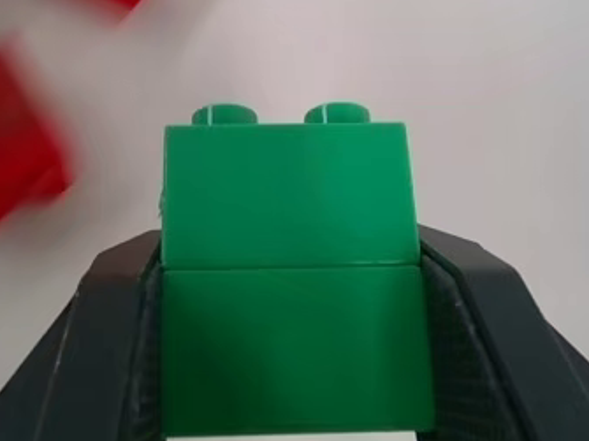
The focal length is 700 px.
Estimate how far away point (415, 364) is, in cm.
8.1
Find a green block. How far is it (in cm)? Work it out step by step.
Pixel: (268, 350)
Edges: (295, 270), (298, 430)
Apparent span = √((298 − 295)² + (430 − 270)²) = 160 px
True span ≈ 1.8 cm
Distance = focal length × true span ÷ apparent span = 700 × 1.8 ÷ 160 = 7.9 cm
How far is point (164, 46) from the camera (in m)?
0.202
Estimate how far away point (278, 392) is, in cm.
8.0
